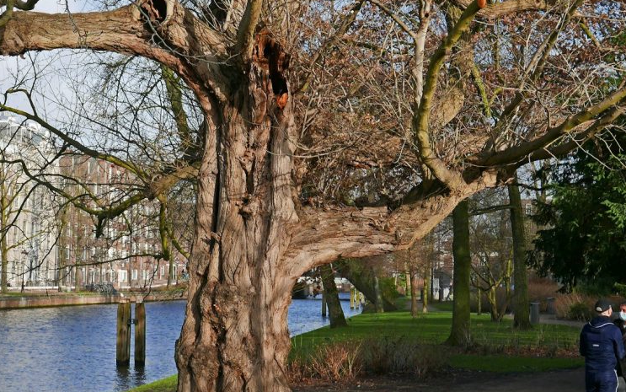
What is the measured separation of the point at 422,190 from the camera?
43.7 feet

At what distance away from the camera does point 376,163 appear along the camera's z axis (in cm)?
1404

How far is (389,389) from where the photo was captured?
1719 centimetres

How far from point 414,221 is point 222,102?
306 cm

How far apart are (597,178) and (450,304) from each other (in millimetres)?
53572

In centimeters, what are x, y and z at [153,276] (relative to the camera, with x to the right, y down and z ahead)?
(-357, 182, 2158)

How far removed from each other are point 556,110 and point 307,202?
371 centimetres

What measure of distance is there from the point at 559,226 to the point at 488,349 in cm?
716

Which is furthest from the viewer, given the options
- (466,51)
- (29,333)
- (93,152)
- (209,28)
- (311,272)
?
(29,333)

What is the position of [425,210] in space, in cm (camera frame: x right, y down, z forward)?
(154, 20, 1319)

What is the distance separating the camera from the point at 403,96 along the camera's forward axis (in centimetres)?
1275

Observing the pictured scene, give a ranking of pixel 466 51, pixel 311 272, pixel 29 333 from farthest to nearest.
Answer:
pixel 29 333, pixel 311 272, pixel 466 51

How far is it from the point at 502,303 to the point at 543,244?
3426cm

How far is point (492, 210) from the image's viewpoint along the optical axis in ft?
104

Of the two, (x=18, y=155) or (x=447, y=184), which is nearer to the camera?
(x=447, y=184)

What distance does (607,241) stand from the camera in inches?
623

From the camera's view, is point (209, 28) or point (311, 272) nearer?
point (209, 28)

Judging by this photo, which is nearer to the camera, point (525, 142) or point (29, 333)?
point (525, 142)

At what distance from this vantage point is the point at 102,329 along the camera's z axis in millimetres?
45901

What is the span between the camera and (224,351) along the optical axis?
40.1ft

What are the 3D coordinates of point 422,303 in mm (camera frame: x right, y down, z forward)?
(7317, 7151, 64435)

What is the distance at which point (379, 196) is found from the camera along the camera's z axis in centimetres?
1515

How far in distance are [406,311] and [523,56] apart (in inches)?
1872
